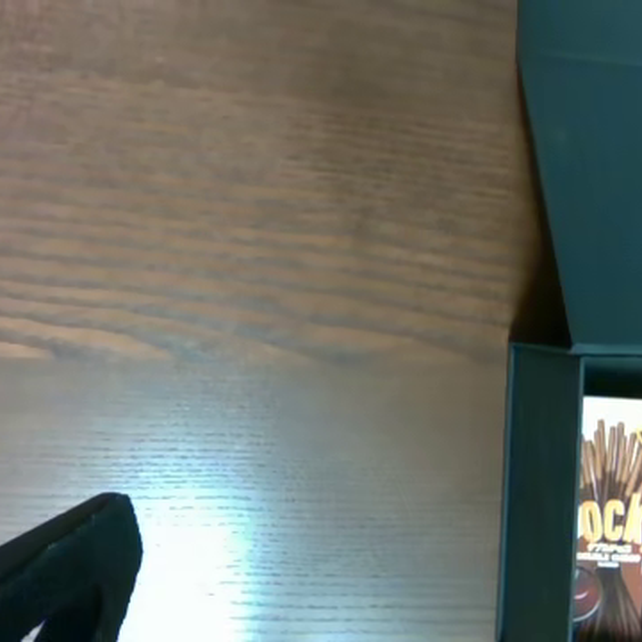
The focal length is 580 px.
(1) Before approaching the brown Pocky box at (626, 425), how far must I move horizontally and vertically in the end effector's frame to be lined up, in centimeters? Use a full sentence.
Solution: Move the gripper 12.2 cm to the right and 11.4 cm down.
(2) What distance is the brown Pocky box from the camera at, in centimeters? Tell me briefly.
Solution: It's 30.9 cm away.
